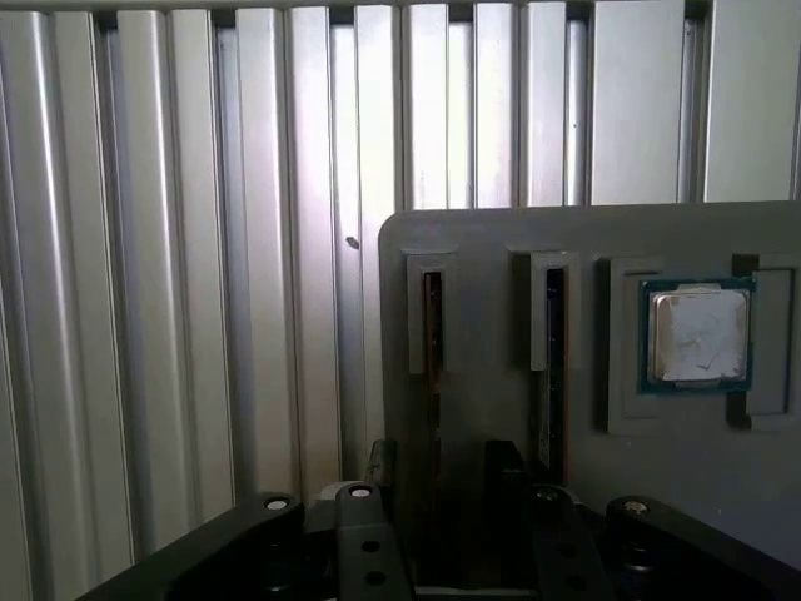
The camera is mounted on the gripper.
1. Which way do you tap the ram at (432, 319), right or left in this view, to open the gap between it and the processor at (697, 331)?
Left.
2. If the processor at (697, 331) is tapped gently on its right side as the camera sees it, so it shifts a bit, are the ram at (432, 319) and the processor at (697, 331) further apart or closer together afterwards?
Closer together.
